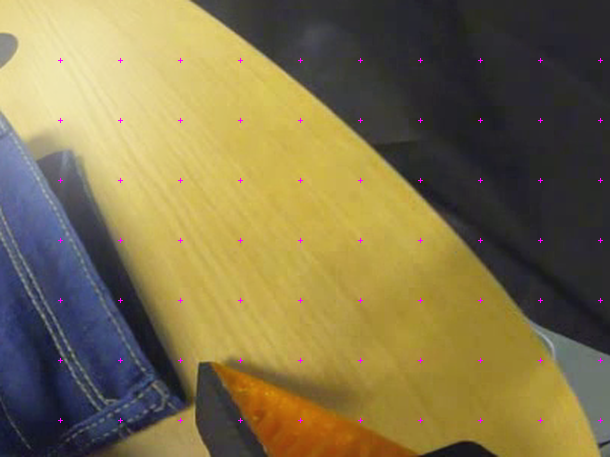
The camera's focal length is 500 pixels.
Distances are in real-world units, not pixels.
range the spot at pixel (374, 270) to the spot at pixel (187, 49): 18.8 centimeters
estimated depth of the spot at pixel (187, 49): 27.8 centimeters
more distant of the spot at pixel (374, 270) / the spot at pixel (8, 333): the spot at pixel (374, 270)
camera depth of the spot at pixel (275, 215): 21.9 centimeters
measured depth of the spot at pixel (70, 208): 20.4 centimeters
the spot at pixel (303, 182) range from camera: 22.9 centimeters
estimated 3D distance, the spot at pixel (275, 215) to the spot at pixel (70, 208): 9.4 centimeters
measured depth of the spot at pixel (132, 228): 21.0 centimeters
